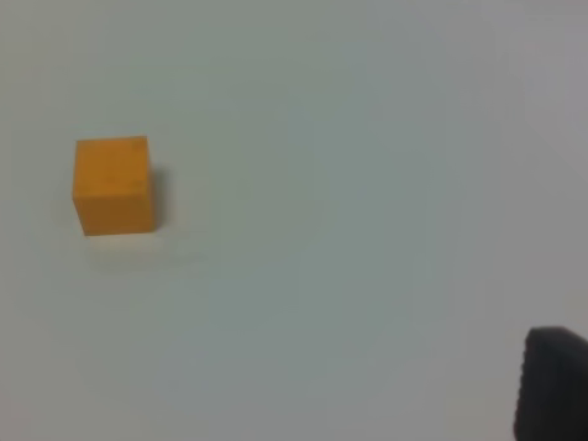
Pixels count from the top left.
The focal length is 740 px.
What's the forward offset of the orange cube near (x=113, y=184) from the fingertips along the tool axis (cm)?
25.0 centimetres

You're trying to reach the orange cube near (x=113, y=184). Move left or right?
left

